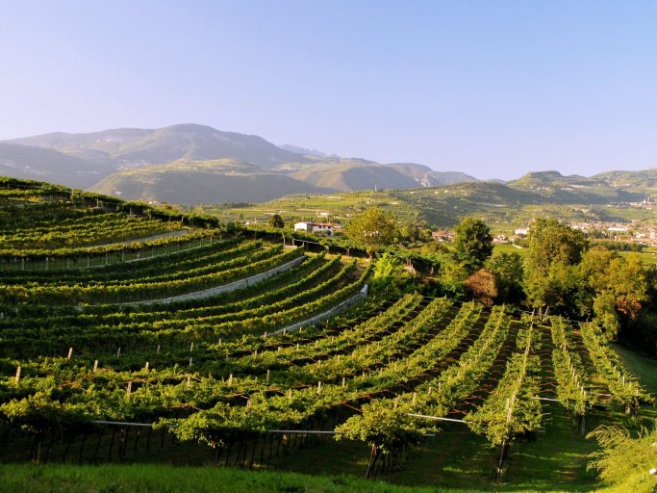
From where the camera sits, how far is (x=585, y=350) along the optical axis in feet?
135

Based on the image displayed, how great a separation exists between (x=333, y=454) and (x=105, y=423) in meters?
8.07

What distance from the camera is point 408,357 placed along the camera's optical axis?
96.9 feet

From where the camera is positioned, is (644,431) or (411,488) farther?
(644,431)

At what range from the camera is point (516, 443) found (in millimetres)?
20784

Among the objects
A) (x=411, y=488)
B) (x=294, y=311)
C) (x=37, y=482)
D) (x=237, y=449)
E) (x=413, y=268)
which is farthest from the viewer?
(x=413, y=268)

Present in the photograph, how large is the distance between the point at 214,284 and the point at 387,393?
66.8ft

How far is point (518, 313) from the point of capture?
5422 cm

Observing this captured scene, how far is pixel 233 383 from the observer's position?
63.2 feet

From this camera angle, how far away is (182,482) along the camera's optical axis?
11218 millimetres

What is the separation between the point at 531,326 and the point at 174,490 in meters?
37.7

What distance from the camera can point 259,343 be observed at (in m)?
28.5

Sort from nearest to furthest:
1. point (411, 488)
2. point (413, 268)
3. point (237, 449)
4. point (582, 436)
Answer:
point (411, 488), point (237, 449), point (582, 436), point (413, 268)

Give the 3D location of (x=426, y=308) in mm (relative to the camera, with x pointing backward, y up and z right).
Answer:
(-44248, -5726, 9042)

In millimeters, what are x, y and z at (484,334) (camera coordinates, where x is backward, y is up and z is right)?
(-37507, -6888, 12181)

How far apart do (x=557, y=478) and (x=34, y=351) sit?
72.3 feet

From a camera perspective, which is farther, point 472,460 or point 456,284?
point 456,284

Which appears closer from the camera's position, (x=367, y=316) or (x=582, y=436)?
(x=582, y=436)

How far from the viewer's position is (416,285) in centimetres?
5349

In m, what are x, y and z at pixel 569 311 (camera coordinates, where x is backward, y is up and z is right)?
(-54.49, -7.40, 27.45)

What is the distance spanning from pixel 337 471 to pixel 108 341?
1449cm

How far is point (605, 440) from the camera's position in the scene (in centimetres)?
1620

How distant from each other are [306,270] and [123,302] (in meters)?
22.0
